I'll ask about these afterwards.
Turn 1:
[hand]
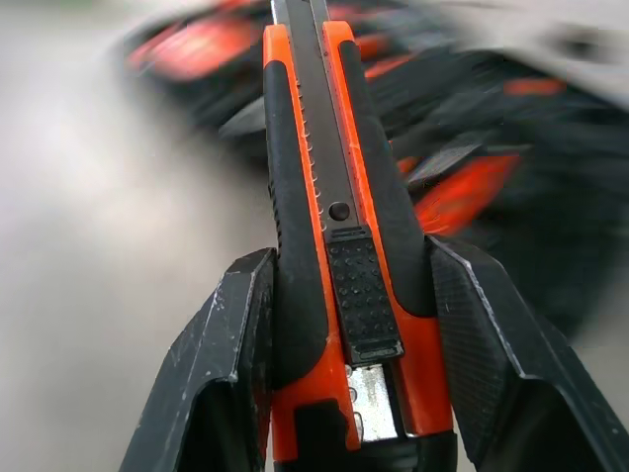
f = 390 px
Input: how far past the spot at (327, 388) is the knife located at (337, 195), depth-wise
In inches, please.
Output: 1.0 inches, approximately.
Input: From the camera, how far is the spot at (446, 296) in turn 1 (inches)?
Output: 3.1 inches from the camera.
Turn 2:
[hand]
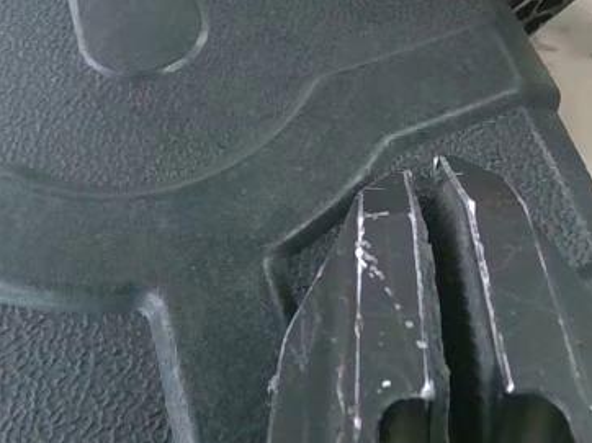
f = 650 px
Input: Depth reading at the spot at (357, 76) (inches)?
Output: Its depth is about 5.1 inches.
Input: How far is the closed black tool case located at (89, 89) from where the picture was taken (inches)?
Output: Estimated at 5.1 inches.
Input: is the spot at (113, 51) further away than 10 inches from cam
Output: no
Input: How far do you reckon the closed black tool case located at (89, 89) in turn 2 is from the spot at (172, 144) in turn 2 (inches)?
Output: Looks like 0.9 inches.
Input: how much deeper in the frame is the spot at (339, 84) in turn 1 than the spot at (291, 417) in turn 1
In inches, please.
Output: Something like 2.0 inches.
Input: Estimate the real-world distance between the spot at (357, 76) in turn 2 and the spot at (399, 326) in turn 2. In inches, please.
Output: Around 3.0 inches.
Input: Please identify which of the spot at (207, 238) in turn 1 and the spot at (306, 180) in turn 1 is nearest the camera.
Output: the spot at (306, 180) in turn 1
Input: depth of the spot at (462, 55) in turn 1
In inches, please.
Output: The camera is 11.6 inches from the spot at (462, 55) in turn 1.
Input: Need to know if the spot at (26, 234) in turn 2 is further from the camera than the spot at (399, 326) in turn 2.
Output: yes
